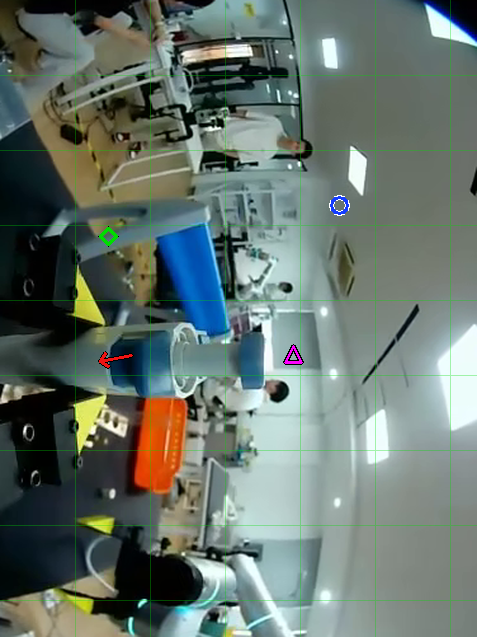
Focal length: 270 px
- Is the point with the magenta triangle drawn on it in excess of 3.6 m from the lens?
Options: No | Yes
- Yes
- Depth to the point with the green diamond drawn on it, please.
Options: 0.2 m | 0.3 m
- 0.3 m
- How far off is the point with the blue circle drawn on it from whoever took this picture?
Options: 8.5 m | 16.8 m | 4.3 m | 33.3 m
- 4.3 m
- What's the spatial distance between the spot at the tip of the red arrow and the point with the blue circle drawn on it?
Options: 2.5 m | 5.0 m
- 5.0 m
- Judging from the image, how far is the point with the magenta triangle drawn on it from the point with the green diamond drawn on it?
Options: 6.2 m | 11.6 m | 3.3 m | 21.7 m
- 6.2 m
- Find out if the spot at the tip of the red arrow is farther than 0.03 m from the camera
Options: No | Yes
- Yes
